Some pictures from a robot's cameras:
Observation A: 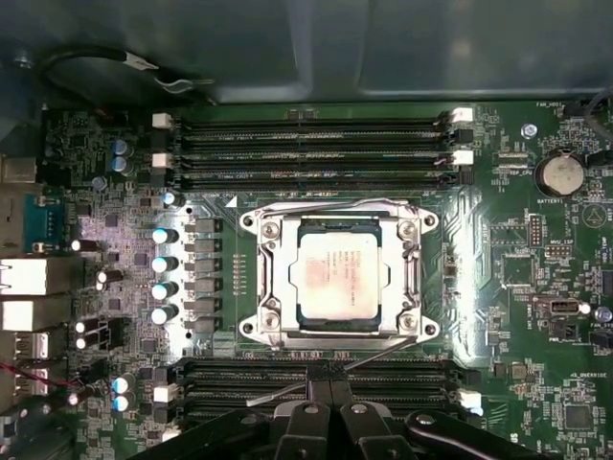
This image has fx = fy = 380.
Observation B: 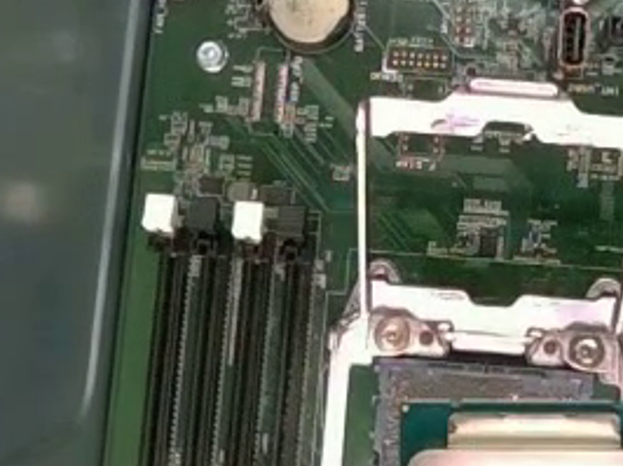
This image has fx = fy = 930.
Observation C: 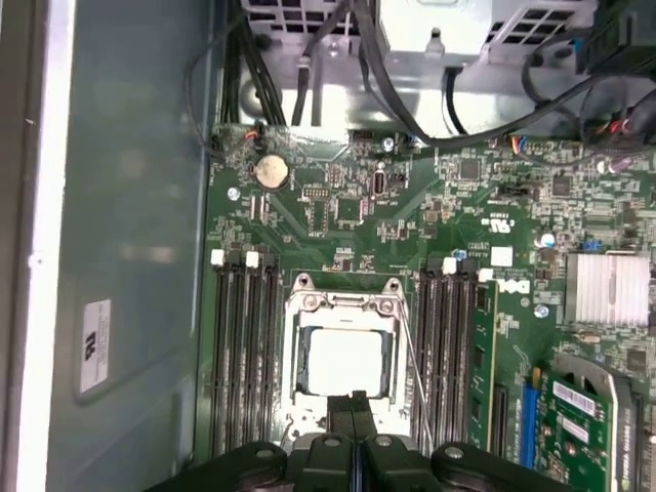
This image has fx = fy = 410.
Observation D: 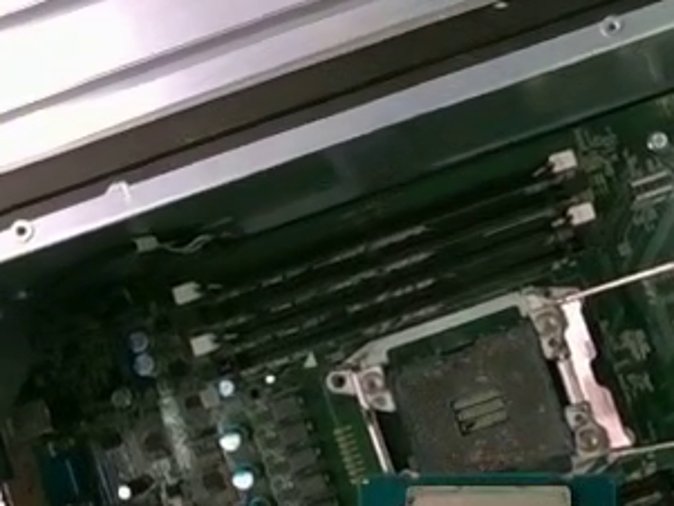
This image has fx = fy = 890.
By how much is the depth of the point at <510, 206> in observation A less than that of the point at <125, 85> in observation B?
3.8 centimeters
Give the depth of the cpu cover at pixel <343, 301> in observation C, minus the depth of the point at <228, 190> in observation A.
4.7 centimeters
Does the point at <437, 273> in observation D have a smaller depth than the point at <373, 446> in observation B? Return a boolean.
false
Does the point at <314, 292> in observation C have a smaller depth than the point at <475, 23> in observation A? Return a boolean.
false
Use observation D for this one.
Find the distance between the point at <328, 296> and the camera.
34.3 centimeters
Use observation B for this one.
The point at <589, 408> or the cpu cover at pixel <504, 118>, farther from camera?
the cpu cover at pixel <504, 118>
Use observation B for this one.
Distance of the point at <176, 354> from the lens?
23.4 centimeters
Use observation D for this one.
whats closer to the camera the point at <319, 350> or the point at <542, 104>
the point at <542, 104>
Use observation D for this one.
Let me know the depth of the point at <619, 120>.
33.4 centimeters
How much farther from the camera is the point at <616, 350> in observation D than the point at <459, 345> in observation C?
8.2 centimeters
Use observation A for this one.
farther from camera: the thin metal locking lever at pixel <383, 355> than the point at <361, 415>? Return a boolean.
true
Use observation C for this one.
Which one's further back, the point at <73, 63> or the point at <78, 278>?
the point at <78, 278>
